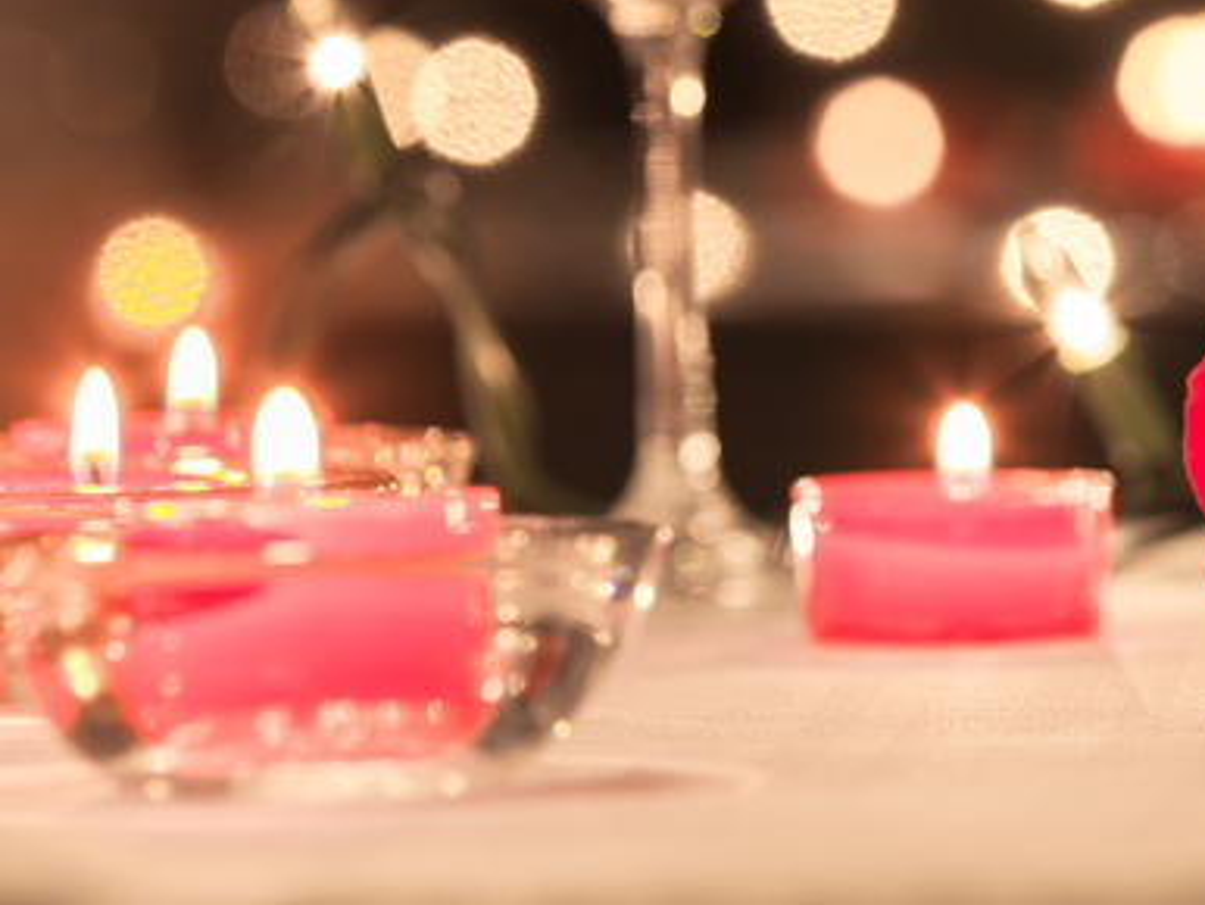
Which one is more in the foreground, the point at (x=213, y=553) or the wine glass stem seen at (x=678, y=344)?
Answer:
The point at (x=213, y=553).
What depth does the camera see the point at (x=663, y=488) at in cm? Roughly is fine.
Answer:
Around 71 cm.
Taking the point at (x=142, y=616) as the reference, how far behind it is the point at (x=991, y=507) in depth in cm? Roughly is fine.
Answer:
Around 15 cm.
